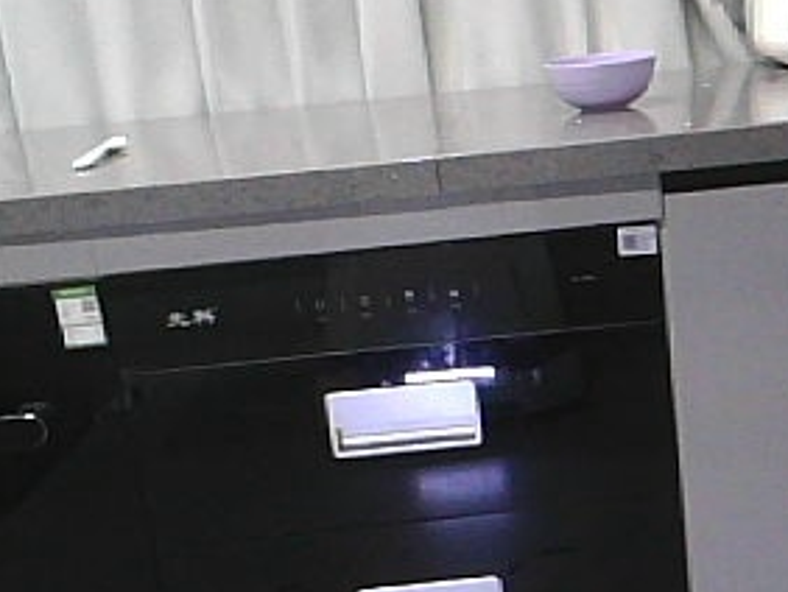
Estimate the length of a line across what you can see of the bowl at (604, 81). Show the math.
Physical size ≈ 11.7 cm
Opposite edges: (553, 87), (653, 77)
Apparent size = √((653 − 553)² + (87 − 77)²) = 100 px
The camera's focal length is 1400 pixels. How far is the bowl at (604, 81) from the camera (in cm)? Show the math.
Depth = focal length × physical size ÷ apparent size = 1400 × 11.7 ÷ 100 = 163.8 cm
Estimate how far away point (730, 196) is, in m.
1.459
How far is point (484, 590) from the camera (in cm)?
160.5
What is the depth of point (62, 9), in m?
2.008
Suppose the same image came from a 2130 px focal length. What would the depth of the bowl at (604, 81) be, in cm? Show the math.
Depth = focal length × physical size ÷ apparent size = 2130 × 11.7 ÷ 100 = 249.2 cm
